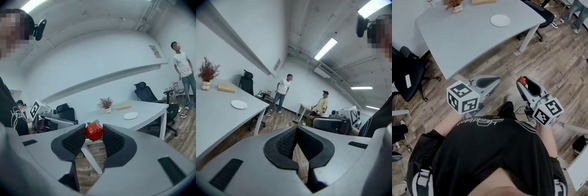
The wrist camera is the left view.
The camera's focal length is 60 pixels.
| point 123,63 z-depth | 4.0 ft |
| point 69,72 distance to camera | 4.1 ft |
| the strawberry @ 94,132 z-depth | 0.3 ft |
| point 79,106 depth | 4.6 ft |
